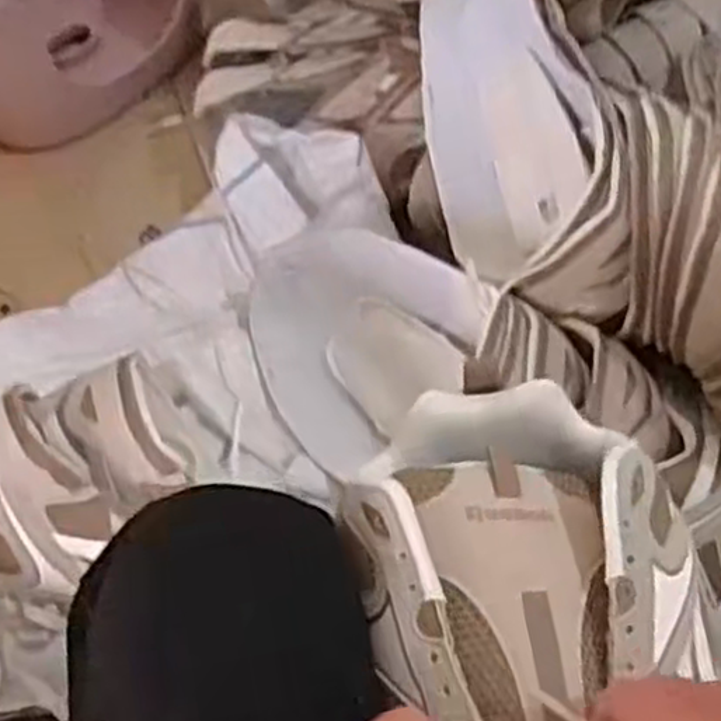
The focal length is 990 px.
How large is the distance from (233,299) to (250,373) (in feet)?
0.266

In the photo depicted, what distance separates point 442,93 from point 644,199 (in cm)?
23.1

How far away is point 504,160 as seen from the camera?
80.3 centimetres

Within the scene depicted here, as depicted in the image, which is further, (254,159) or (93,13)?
(93,13)

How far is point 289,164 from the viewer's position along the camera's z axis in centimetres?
93.3

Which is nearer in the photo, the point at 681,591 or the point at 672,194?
the point at 681,591

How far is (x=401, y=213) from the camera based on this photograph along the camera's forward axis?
891 millimetres

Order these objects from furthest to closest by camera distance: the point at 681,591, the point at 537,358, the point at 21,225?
the point at 21,225, the point at 537,358, the point at 681,591

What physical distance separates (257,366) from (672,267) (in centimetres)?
35.2

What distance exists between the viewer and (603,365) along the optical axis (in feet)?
2.293

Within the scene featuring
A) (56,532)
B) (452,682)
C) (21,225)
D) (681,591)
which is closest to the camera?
(452,682)

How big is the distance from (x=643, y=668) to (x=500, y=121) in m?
0.545

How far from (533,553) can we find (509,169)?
493 mm

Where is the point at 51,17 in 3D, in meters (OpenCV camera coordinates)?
(-0.310, -0.348, 1.113)

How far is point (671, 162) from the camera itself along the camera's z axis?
2.089 ft

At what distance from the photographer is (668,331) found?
664mm

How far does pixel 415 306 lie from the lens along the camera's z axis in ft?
2.602

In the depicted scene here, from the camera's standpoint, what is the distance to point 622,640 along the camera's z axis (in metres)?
0.350

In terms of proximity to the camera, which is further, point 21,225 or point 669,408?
point 21,225

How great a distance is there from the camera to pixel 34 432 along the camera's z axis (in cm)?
62.2

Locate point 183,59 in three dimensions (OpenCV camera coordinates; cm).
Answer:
(-17.3, -30.0, 106.9)

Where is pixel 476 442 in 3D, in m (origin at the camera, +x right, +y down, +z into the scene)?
(0.052, 0.037, 0.436)

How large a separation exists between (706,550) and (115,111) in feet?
2.359
